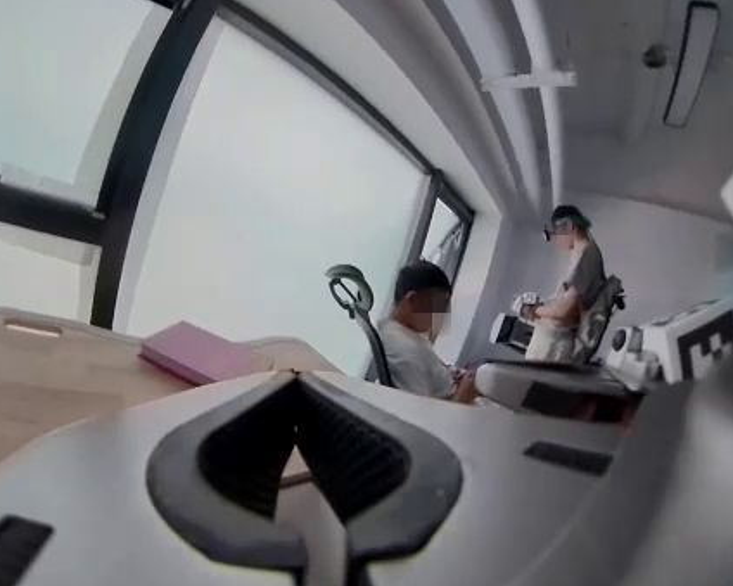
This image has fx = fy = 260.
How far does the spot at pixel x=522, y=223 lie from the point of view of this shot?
~2893 mm
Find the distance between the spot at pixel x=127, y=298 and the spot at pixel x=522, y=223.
~3537 mm
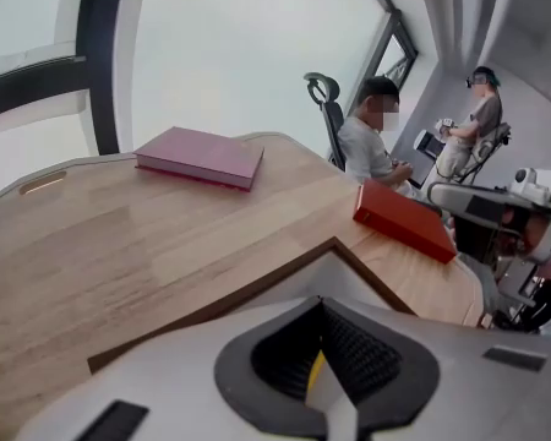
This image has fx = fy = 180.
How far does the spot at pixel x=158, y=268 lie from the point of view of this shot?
~212 mm
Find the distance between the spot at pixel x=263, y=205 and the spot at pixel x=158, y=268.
~191 mm
